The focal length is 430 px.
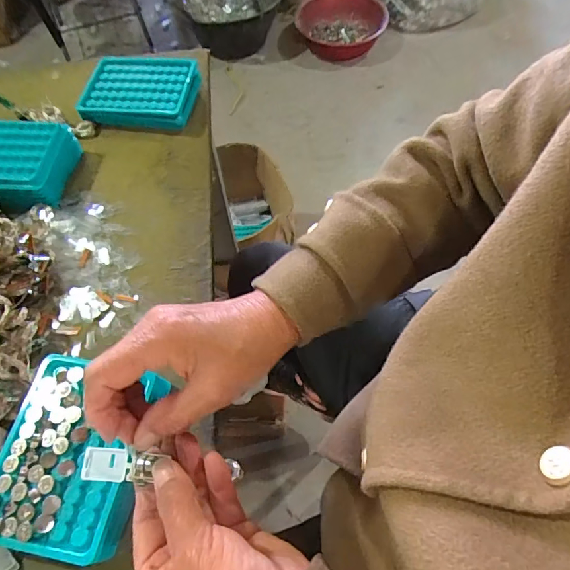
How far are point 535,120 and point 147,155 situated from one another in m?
0.392

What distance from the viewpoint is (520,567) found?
0.527ft

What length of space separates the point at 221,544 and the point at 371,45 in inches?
73.70

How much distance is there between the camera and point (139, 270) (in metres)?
0.418

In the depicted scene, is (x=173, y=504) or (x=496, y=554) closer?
(x=496, y=554)

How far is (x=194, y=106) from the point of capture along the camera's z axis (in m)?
0.524

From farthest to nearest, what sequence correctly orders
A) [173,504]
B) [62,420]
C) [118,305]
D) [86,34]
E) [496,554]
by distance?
[86,34] > [118,305] > [62,420] > [173,504] > [496,554]

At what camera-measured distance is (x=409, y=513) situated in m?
0.195

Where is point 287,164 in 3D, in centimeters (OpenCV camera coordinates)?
(1.0, -41.1, 145.0)

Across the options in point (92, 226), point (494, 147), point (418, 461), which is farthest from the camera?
point (92, 226)

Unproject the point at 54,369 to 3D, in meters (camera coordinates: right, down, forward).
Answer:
(-0.181, 0.066, 0.335)

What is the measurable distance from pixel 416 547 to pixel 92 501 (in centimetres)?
22.2

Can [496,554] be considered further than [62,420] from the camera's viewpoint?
No

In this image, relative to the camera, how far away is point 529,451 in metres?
0.182

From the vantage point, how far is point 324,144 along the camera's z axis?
1.533 meters

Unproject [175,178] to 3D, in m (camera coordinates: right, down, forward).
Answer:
(-0.122, -0.119, 0.475)

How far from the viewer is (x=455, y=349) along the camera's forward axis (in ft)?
0.705

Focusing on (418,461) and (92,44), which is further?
(92,44)

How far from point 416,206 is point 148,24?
6.635 feet

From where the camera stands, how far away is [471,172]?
29.4 cm

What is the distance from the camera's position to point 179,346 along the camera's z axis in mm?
241

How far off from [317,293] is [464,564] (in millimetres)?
160

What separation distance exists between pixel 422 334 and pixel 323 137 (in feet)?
4.686
